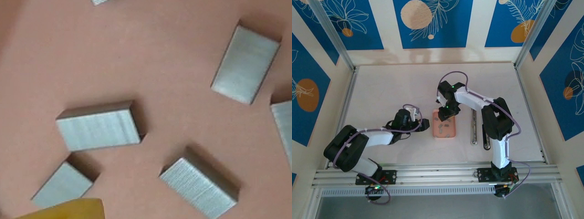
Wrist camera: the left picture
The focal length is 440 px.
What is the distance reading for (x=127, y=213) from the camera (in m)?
0.158

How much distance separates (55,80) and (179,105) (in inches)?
1.58

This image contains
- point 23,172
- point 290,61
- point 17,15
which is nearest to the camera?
point 290,61

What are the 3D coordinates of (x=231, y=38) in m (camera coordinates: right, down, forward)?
(0.023, -0.019, 0.114)

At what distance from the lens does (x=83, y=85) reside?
0.137 metres

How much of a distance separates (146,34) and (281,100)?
0.137ft

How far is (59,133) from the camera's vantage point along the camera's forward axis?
0.491 ft

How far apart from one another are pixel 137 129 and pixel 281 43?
0.050 meters

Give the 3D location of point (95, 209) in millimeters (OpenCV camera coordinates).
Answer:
(-10, 20, 90)

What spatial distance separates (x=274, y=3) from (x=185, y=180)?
62 mm

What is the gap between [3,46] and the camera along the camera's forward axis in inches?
5.46

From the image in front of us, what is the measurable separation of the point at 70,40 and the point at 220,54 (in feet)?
0.148

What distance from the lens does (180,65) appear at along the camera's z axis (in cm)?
12.3

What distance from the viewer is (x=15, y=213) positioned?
176mm

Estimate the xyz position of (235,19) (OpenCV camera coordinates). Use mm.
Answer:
(23, -24, 111)

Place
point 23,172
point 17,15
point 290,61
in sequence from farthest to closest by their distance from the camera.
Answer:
point 23,172 → point 17,15 → point 290,61

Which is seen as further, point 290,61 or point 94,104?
point 94,104

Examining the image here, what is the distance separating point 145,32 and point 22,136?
6.2cm

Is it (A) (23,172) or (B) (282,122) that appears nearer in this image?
(B) (282,122)

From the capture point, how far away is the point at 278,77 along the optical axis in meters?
0.115

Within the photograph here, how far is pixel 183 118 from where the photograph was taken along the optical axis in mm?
132

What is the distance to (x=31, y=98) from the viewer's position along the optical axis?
5.76 inches

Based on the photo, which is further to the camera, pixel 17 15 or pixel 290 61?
pixel 17 15
